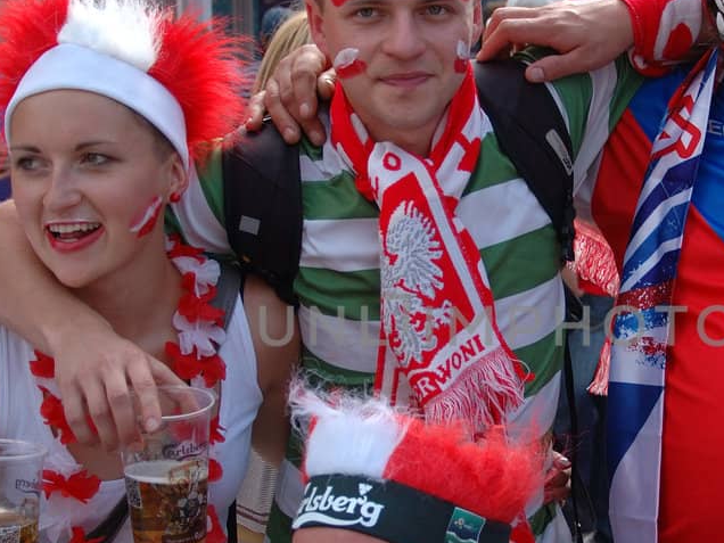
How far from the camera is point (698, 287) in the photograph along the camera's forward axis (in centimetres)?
268

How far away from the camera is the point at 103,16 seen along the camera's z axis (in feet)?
8.71

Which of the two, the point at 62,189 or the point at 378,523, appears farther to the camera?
the point at 62,189

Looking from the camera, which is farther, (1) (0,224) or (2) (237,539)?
(2) (237,539)

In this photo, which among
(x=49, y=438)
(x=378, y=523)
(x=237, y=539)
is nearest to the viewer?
(x=378, y=523)

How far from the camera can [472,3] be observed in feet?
9.32

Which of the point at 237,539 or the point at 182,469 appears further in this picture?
the point at 237,539

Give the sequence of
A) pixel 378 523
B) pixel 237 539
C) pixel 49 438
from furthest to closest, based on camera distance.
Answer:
1. pixel 237 539
2. pixel 49 438
3. pixel 378 523

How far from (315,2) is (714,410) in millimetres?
1080

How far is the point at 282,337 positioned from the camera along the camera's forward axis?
285 cm

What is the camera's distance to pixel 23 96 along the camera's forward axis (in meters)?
2.60

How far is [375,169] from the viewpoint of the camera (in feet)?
8.93

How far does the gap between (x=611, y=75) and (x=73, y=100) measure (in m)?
1.04

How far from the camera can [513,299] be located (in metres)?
2.76

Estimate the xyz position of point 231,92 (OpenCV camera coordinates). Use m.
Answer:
(-0.24, -0.33, 2.79)

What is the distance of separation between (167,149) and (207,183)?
16cm

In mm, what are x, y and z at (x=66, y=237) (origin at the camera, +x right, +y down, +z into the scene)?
(-491, -56, 2549)

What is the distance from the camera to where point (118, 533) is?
2567 millimetres

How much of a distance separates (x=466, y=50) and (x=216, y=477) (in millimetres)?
911

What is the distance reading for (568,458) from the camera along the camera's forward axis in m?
2.81

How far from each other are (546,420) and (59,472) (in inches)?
34.8

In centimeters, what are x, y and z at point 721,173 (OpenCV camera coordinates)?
(67, -18, 272)

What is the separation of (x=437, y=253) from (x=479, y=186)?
0.19 metres
